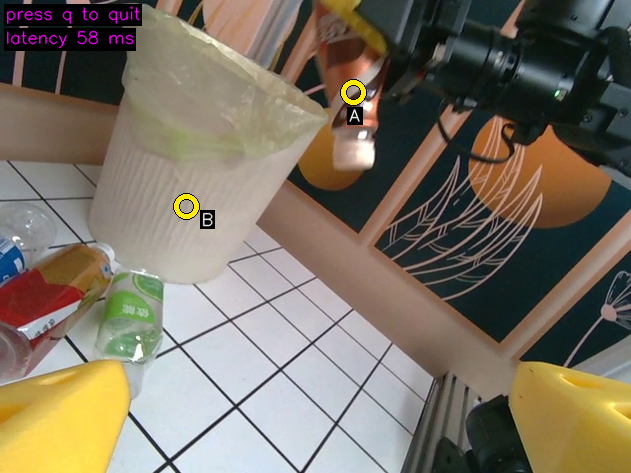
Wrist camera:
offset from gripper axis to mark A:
Right by 27 millimeters, then up by 41 millimeters.
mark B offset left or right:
Left by 155 millimeters.
